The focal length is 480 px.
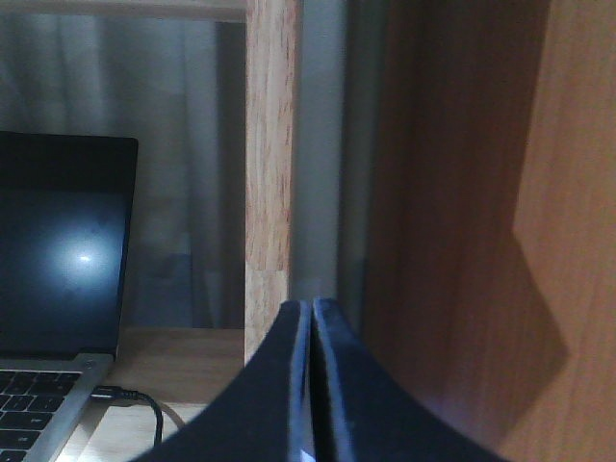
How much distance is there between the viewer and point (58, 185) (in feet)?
1.59

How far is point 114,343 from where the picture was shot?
1.500 feet

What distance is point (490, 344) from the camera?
0.37 metres

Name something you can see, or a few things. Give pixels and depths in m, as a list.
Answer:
- brown side panel (462,221): 0.404 m

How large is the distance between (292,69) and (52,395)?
32.9 cm

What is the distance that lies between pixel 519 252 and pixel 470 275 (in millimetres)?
69

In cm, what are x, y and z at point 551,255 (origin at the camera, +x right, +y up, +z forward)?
(15.4, -2.6, 30.1)

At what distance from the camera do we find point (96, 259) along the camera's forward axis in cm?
47.4

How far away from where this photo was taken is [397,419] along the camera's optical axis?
0.226ft

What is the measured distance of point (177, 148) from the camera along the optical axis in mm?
607

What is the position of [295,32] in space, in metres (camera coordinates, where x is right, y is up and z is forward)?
(-0.005, 0.082, 0.214)

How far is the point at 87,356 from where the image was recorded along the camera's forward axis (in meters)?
0.44

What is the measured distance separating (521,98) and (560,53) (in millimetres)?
41

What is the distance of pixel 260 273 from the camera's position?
0.773 ft

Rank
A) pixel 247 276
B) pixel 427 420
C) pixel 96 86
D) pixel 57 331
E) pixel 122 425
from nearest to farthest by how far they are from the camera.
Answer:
pixel 427 420 < pixel 247 276 < pixel 122 425 < pixel 57 331 < pixel 96 86

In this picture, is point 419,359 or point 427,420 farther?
point 419,359

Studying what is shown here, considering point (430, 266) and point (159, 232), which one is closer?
point (430, 266)

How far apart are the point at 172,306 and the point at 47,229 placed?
225 millimetres
